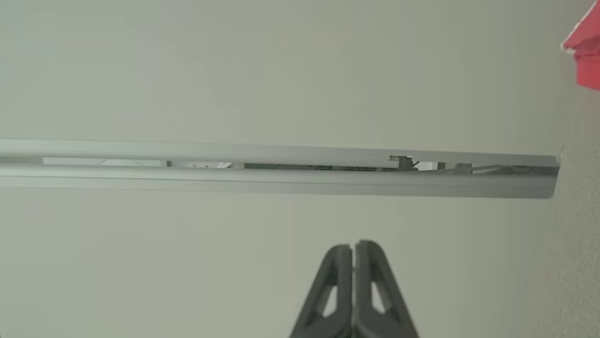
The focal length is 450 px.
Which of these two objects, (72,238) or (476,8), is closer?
(476,8)

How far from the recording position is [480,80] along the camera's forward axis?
651 millimetres

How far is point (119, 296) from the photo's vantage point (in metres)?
0.851

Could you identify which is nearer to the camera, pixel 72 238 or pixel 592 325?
pixel 592 325

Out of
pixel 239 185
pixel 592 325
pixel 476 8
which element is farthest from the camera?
pixel 239 185

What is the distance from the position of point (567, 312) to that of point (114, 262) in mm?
741

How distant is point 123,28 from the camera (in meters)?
0.711

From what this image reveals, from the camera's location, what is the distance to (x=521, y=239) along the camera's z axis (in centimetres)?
69.3

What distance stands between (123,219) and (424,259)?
0.519 metres

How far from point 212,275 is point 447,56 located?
53.5 centimetres

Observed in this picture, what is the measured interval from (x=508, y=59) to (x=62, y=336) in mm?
933

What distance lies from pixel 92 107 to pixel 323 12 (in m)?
0.384

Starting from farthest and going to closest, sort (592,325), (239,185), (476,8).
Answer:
1. (239,185)
2. (476,8)
3. (592,325)

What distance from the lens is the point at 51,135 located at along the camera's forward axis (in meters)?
0.772

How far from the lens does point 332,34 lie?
2.210 feet

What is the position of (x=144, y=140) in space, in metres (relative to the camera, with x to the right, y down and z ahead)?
(-0.244, -0.043, 0.755)

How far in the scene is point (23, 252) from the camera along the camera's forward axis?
2.795ft

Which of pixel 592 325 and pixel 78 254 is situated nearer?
pixel 592 325

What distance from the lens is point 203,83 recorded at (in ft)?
2.378

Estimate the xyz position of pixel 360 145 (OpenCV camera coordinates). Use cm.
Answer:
(9.5, -3.6, 71.4)

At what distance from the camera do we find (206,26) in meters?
0.699

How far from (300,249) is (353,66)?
1.029 ft

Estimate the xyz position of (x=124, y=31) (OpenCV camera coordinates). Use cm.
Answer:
(-25.3, -19.8, 71.2)
